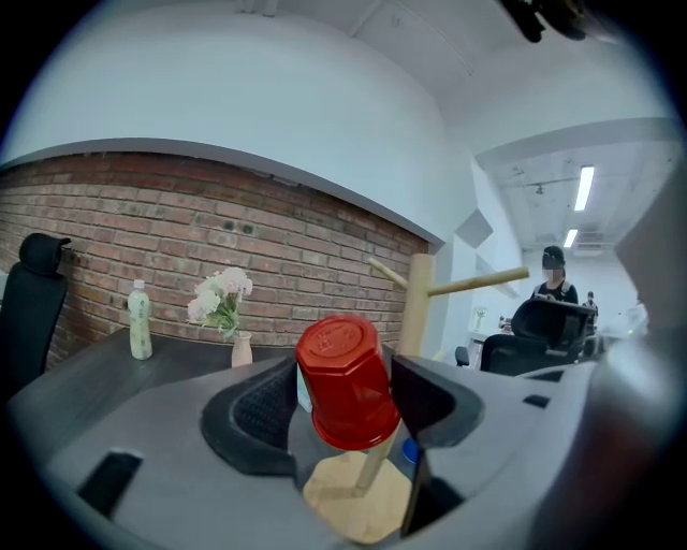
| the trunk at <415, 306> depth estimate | 12.4 cm |
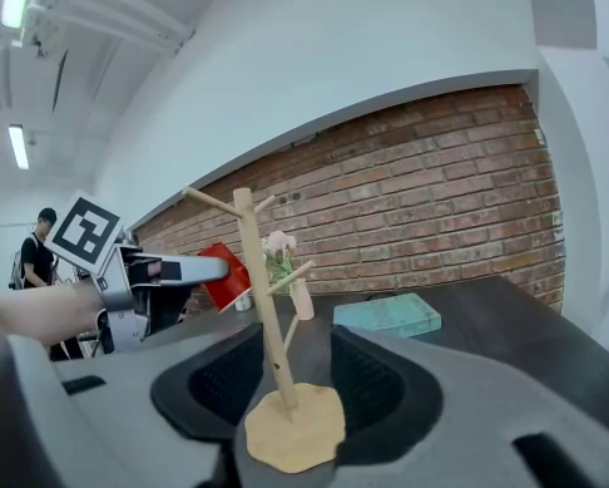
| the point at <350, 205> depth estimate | 71.4 cm |
